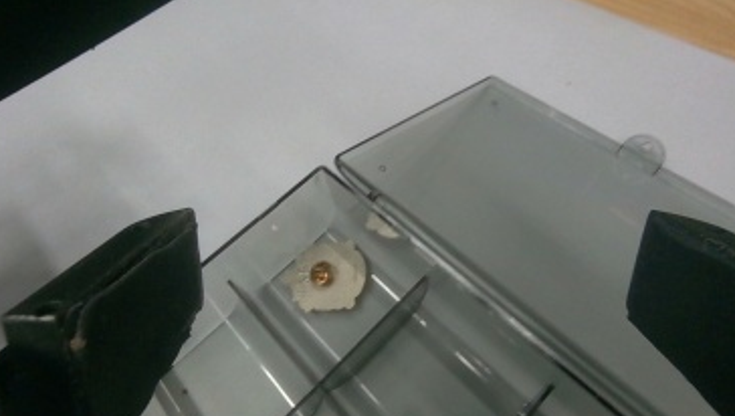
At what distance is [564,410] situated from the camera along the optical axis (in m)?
0.169

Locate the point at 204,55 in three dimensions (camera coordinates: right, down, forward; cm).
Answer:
(-11.5, -10.8, 30.8)

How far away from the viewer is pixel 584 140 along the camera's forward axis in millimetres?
231

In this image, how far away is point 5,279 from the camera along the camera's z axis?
234mm

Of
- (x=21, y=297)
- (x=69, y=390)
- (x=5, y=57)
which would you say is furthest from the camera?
(x=5, y=57)

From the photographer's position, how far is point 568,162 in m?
0.225

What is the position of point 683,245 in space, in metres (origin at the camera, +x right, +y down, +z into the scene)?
(0.054, 0.006, 0.075)

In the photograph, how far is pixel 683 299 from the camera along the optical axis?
0.247 feet

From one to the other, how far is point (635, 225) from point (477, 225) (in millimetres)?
72

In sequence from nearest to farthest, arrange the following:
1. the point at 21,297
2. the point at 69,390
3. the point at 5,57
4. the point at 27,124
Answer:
the point at 69,390 < the point at 21,297 < the point at 27,124 < the point at 5,57

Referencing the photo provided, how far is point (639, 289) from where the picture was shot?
3.34 inches

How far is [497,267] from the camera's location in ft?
0.661

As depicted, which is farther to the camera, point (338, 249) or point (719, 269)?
point (338, 249)

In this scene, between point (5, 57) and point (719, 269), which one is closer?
point (719, 269)

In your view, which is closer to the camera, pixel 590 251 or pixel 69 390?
pixel 69 390

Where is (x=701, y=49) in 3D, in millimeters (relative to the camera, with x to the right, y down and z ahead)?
(195, -93, 252)

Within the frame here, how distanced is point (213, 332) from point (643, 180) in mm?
218

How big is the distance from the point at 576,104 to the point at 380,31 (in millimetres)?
136

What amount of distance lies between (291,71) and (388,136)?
88mm

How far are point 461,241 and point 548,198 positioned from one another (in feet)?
0.160

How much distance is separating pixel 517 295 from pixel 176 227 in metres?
0.157

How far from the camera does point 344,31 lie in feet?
0.990

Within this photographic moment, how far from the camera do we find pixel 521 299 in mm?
192
